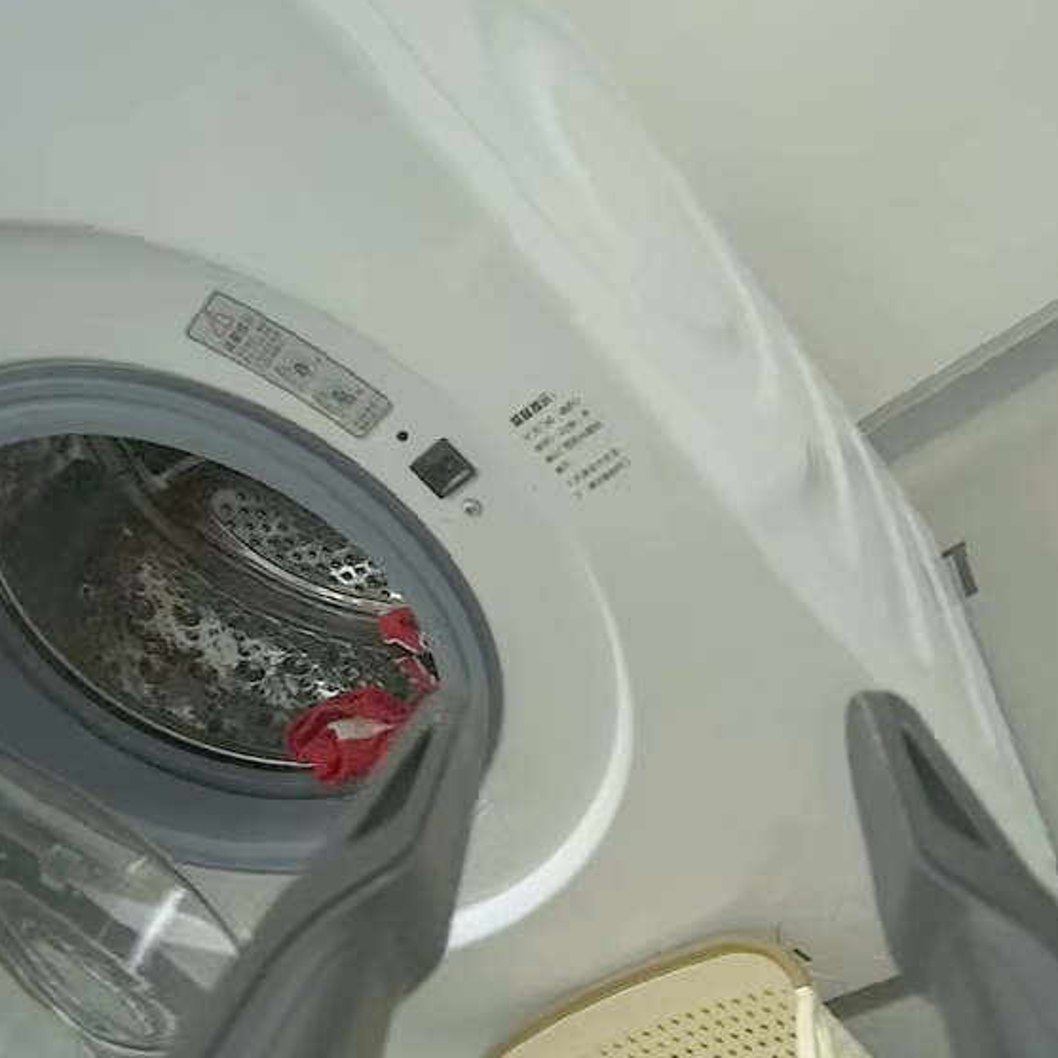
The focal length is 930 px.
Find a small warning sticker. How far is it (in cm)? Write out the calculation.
Location: (559, 426)
Edge pixels: (536, 398), (609, 483)
Size in the image = sqrt((609 - 536)**2 + (483 - 398)**2) = 112 px
Actual size ~ 4.5 cm
Depth = focal length * actual size / size in the image = 930 * 4.5 / 112 = 37.4 cm
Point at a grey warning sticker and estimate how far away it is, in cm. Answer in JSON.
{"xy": [228, 331], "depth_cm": 35.8}
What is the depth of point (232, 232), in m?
0.325
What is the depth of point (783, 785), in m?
0.490
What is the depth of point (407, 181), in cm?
31.6
